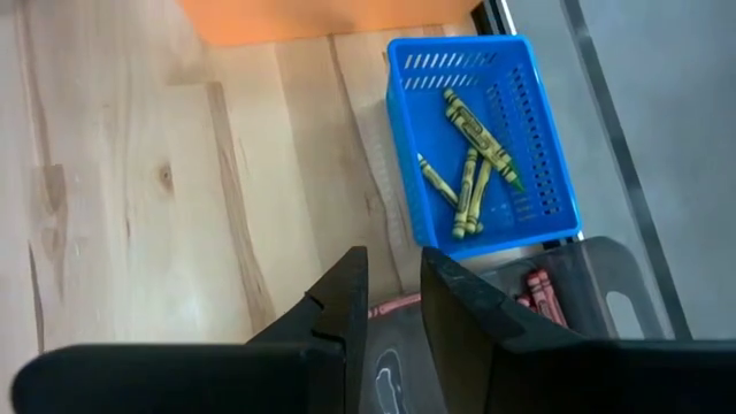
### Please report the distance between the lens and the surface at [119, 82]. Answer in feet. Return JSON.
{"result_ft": 0.9}

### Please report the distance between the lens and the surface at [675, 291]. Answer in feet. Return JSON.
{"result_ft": 4.4}

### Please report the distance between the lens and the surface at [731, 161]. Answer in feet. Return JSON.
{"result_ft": 5.1}

